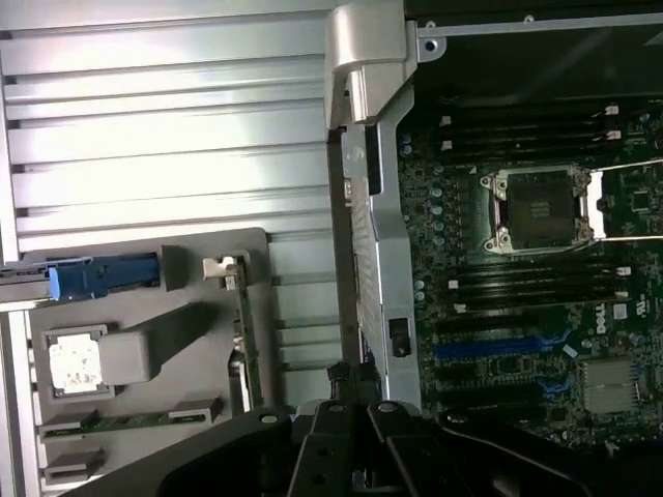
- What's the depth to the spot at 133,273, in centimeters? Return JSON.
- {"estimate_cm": 29}
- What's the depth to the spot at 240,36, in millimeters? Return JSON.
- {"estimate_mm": 365}
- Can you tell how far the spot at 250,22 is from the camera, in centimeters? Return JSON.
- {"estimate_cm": 36}
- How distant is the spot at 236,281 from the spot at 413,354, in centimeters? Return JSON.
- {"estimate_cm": 14}
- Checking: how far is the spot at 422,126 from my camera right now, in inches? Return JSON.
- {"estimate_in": 14}
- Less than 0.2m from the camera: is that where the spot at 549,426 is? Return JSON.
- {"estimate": false}
